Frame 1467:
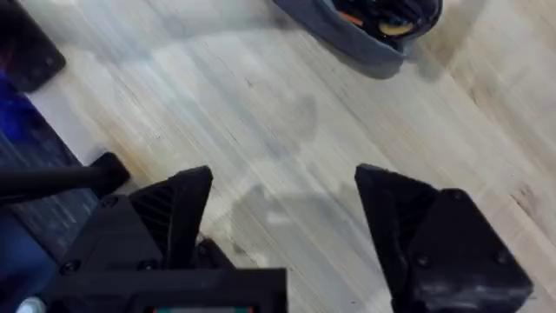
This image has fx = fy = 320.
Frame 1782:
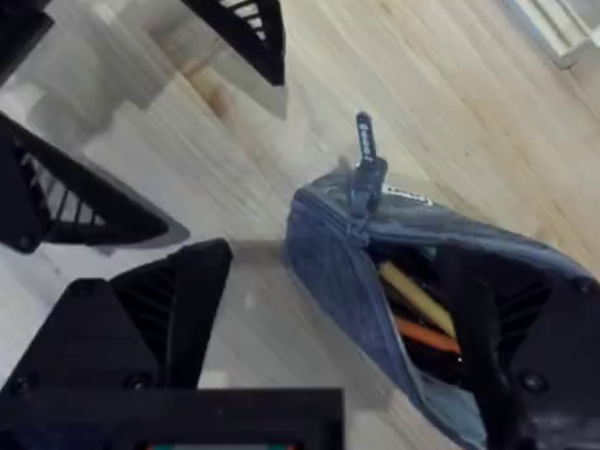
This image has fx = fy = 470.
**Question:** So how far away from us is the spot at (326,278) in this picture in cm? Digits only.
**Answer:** 26.7

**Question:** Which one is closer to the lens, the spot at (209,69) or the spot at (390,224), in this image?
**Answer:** spot at (390,224)

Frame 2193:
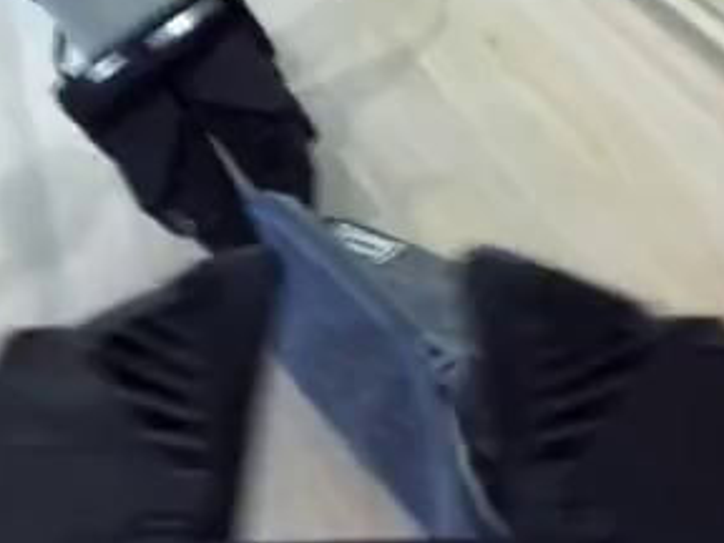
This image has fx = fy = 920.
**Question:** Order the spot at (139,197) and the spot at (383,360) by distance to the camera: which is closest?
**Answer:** spot at (383,360)

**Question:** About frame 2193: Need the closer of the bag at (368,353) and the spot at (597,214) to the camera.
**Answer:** bag at (368,353)

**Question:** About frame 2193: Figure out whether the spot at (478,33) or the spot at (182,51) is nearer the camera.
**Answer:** spot at (182,51)

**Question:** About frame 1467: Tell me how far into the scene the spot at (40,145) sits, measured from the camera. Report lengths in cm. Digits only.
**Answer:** 127.4

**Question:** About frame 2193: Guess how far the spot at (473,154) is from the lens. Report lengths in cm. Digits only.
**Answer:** 47.3

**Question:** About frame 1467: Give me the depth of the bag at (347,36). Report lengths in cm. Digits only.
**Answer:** 38.5

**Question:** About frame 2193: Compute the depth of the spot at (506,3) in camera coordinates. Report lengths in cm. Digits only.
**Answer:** 52.3

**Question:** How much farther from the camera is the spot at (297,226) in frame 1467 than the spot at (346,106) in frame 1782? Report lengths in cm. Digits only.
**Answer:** 8.8

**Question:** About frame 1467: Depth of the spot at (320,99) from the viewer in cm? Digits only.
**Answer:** 42.1

